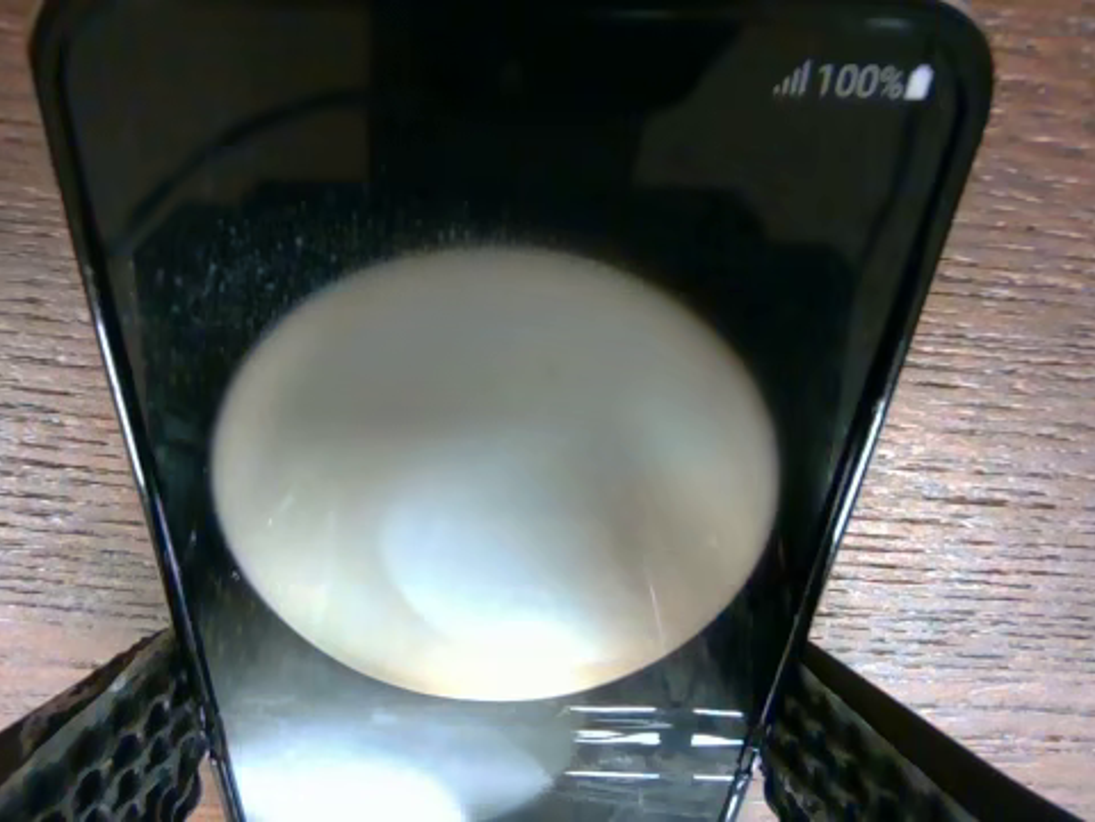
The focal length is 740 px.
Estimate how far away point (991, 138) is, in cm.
6.4
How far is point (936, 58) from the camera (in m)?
0.057
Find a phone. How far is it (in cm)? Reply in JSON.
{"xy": [728, 144], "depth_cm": 5.9}
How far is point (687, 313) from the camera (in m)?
0.065
